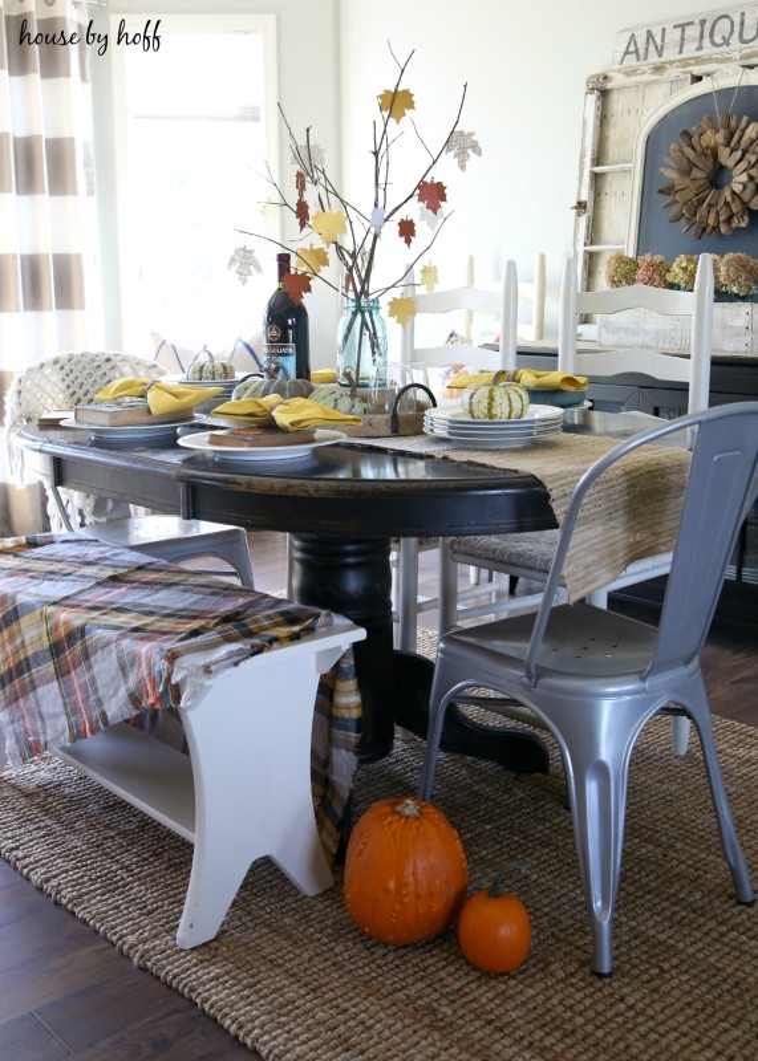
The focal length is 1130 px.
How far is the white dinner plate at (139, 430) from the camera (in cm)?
205.9
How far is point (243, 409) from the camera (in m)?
1.907
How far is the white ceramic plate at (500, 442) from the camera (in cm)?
184.8
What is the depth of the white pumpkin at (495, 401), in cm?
185.8
